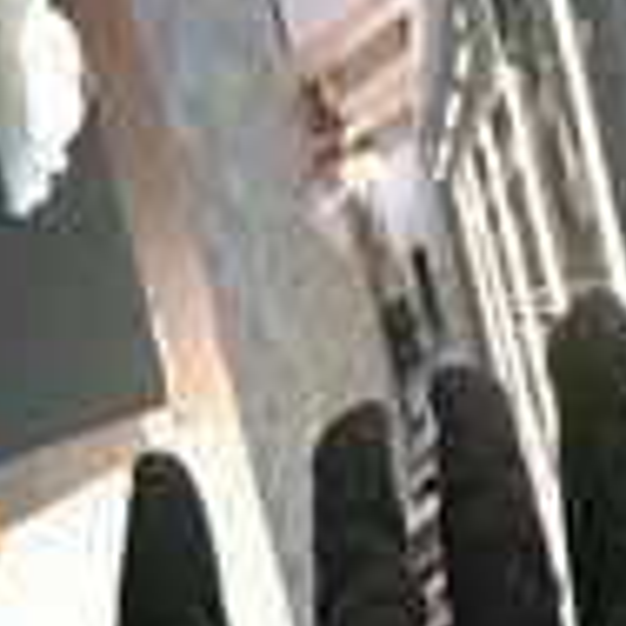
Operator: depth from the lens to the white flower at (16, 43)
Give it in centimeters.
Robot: Approx. 30.9 centimeters
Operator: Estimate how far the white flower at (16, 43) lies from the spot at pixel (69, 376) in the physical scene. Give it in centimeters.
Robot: Approx. 7.7 centimeters
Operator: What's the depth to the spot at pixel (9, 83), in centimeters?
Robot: Approx. 31.3 centimeters
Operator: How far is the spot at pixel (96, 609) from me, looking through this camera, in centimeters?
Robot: Approx. 31.0 centimeters
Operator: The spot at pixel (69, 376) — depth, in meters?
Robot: Approx. 0.339 meters
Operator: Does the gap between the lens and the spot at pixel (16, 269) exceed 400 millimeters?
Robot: No
